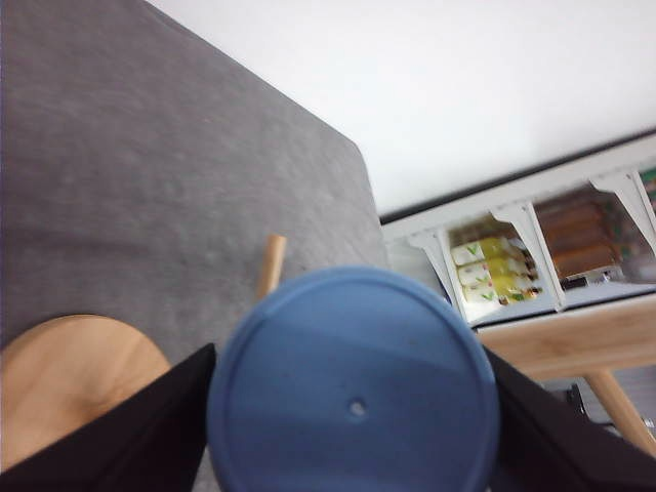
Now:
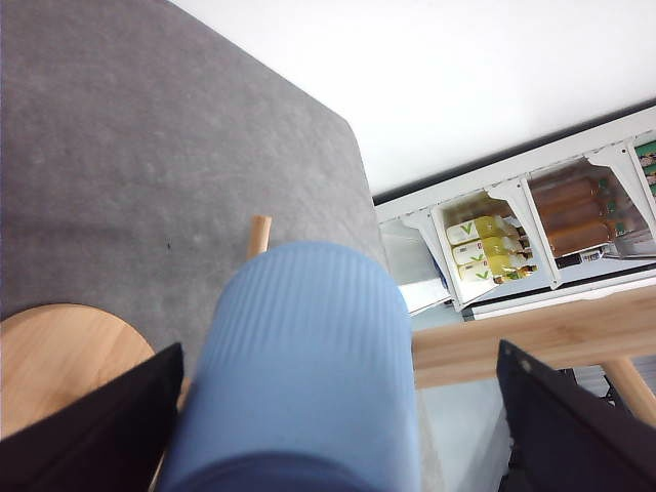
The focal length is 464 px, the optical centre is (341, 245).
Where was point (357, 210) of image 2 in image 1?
[364, 230]
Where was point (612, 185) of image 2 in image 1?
[617, 209]
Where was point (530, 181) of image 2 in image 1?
[535, 205]
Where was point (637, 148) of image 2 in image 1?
[641, 173]
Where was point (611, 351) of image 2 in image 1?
[592, 363]
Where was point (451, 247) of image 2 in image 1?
[456, 268]
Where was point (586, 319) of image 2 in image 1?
[569, 336]
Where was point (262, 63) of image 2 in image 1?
[276, 89]
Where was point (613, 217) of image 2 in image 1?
[618, 242]
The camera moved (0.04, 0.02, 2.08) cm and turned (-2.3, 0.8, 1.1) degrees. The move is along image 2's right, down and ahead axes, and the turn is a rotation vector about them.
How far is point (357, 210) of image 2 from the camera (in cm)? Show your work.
Match in image 1: (364, 230)
Lens distortion: small
Corrected for the turn = (364, 230) rotated by (2.3, -0.8, -1.1) degrees = (357, 211)
Shift in y = 211 − 210 = 1 px, too small to triangulate
Depth by eye ≈ 87.9 cm
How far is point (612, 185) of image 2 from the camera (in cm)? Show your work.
Match in image 1: (617, 209)
Lens distortion: small
Corrected for the turn = (617, 209) rotated by (2.3, -0.8, -1.1) degrees = (609, 185)
Shift in x = 609 − 612 = -3 px, too small to triangulate
Depth by eye ≈ 149.9 cm
